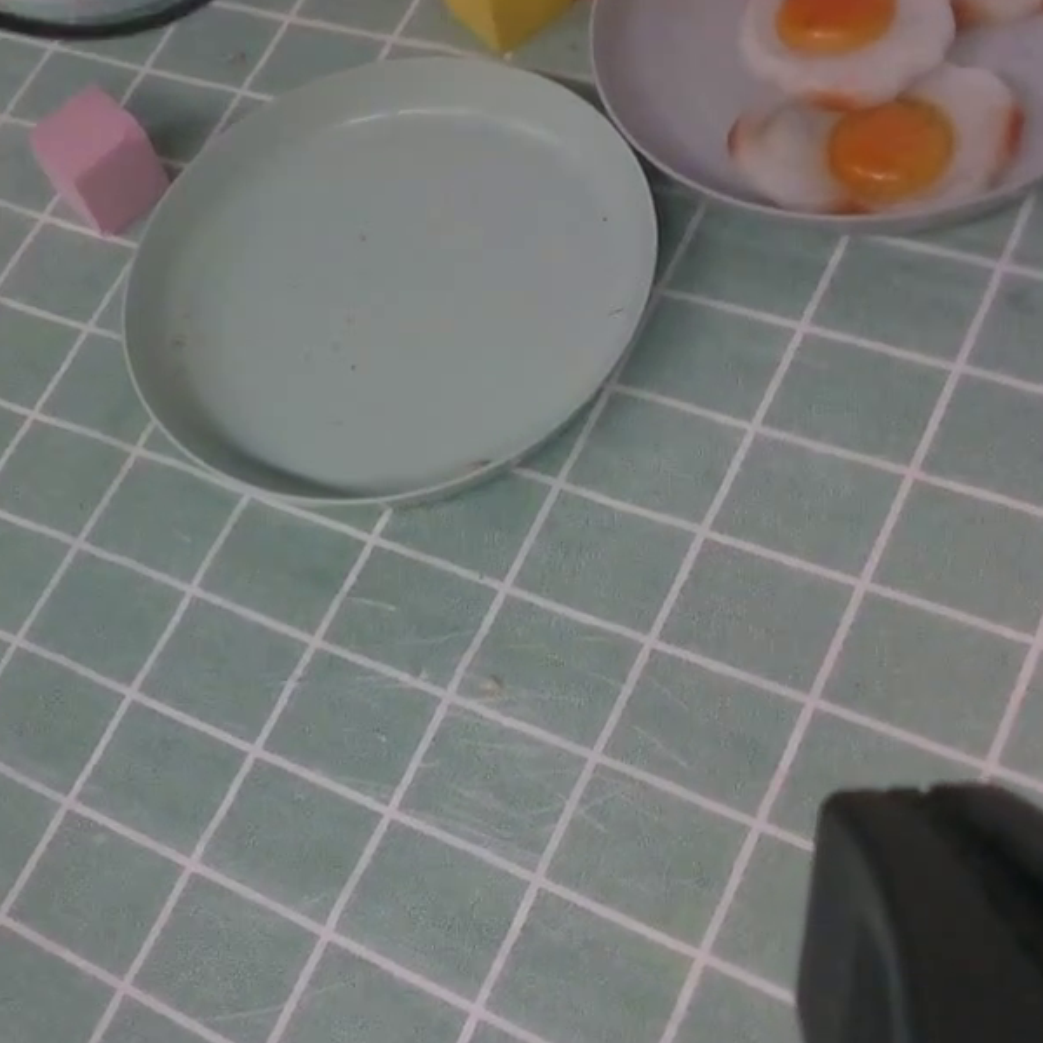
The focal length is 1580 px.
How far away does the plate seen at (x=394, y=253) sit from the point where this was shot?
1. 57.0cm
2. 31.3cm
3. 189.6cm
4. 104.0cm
1. 57.0cm
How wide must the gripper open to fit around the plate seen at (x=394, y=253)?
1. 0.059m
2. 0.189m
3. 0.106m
2. 0.189m
